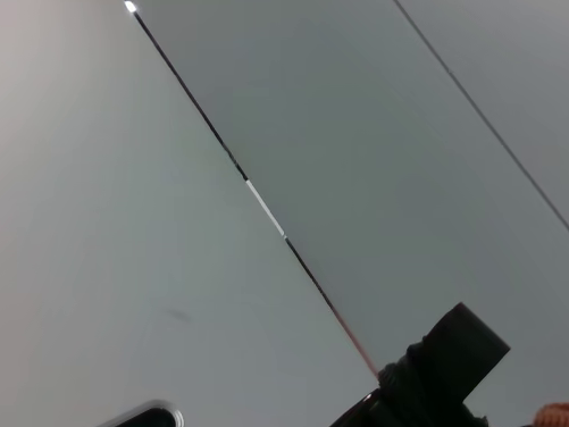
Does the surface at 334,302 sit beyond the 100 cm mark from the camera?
no
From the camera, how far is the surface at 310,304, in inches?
34.4 in
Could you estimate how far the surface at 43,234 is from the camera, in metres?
0.826 m
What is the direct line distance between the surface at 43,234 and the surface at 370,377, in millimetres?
431 mm
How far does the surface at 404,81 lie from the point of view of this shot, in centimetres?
63.2 cm
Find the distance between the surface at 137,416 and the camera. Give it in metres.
0.300 m
